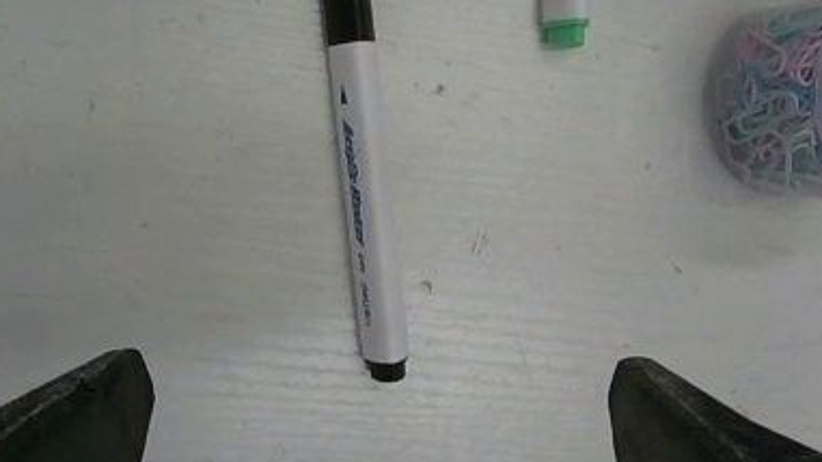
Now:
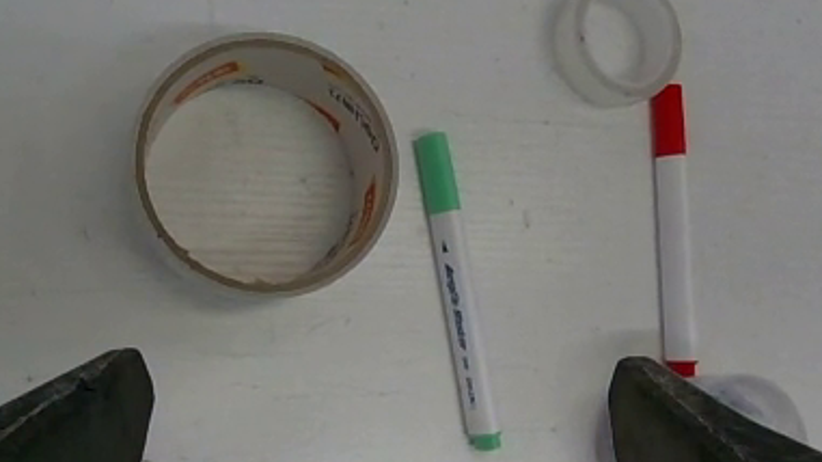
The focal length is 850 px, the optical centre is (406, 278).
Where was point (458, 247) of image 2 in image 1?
out of view
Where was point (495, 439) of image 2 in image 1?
[579, 30]
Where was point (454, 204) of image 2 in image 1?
out of view
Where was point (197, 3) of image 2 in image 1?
out of view
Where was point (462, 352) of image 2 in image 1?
out of view
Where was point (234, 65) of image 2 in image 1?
out of view
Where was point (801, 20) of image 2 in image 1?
out of view
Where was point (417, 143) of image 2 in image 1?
out of view
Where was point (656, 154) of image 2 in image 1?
out of view
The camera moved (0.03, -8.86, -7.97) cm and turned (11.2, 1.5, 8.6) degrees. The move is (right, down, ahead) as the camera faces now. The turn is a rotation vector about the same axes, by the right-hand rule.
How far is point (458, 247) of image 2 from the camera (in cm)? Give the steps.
In image 1: out of view, so can't triangulate
Estimated depth ≈ 32.6 cm
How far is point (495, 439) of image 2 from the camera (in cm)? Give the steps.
In image 1: (579, 30)
Lens distortion: small
With the camera's turn undone = (579, 30) rotated by (-11.2, -1.5, -8.6) degrees = (525, 183)
Disparity in y = 183 - 439 = -256 px
Pixels from centre = 183 - 278 = -95 px
Depth = (focal length · move down - pixels from centre · move ahead) / disparity = (850 · (-8.86) - (-95) · (-7.97)) / (-256) = (-7531 - 757.15) / (-256) = -8288.15 / (-256) = 32.4 cm
